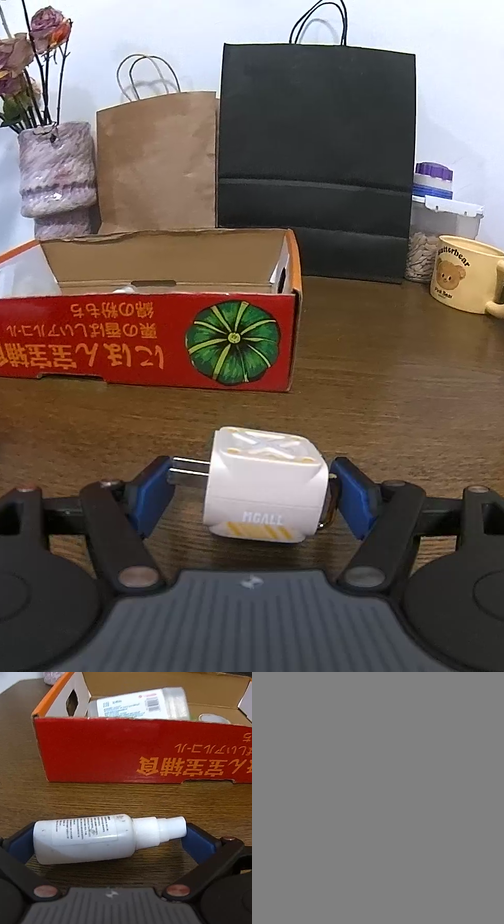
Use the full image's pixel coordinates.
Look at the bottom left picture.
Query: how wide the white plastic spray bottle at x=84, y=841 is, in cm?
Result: 2.6 centimeters.
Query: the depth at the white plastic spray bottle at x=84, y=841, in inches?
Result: 4.7 inches.
